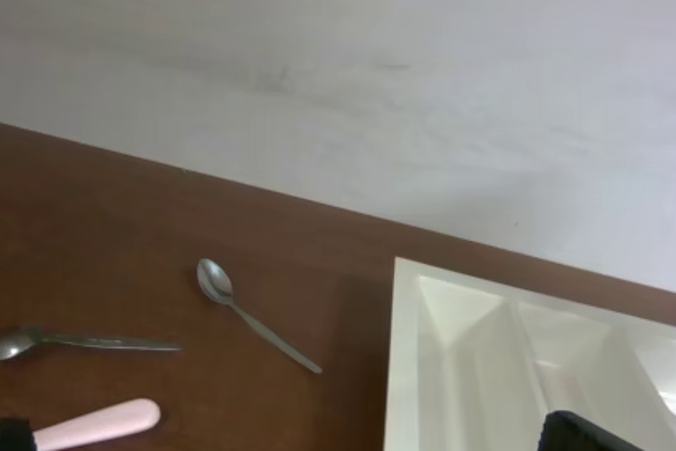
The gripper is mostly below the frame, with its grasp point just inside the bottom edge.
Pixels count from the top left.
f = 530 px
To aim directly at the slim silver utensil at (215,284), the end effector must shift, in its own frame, down.
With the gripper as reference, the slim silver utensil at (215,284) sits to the left.
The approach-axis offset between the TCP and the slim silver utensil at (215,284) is 31 centimeters.
